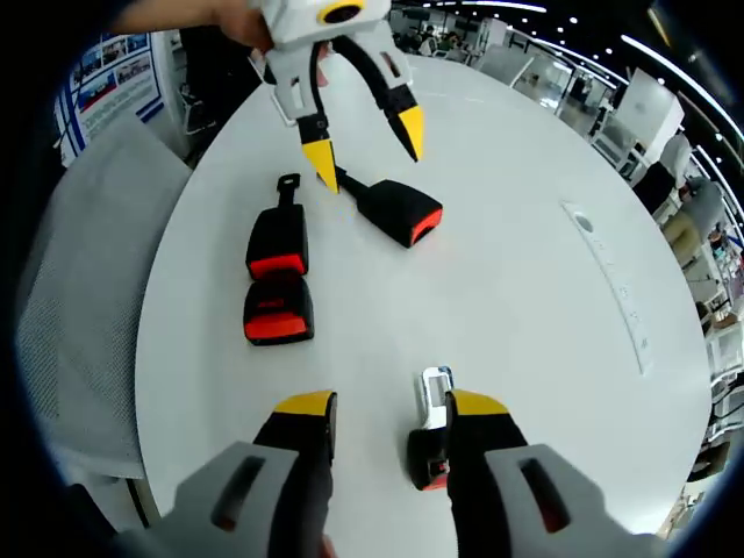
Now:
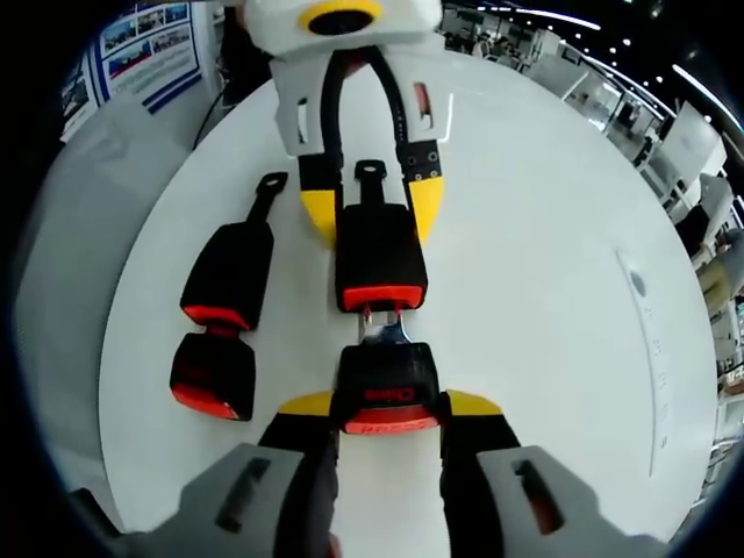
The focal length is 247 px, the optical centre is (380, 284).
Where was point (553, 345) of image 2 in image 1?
[518, 262]
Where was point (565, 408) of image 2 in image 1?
[541, 304]
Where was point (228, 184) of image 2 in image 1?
[246, 186]
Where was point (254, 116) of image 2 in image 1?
[246, 133]
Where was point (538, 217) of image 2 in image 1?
[491, 183]
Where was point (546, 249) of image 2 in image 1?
[501, 203]
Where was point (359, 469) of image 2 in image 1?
[404, 358]
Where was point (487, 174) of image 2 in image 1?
[448, 158]
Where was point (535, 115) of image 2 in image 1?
[484, 104]
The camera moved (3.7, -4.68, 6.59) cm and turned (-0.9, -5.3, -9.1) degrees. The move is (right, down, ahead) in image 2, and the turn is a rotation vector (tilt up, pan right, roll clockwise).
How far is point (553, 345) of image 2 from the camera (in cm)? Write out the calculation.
In image 1: (518, 262)
Lens distortion: too large to triangulate
Depth by eye ≈ 14.7 cm
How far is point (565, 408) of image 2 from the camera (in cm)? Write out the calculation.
In image 1: (541, 304)
Lens distortion: too large to triangulate
Depth by eye ≈ 12.4 cm
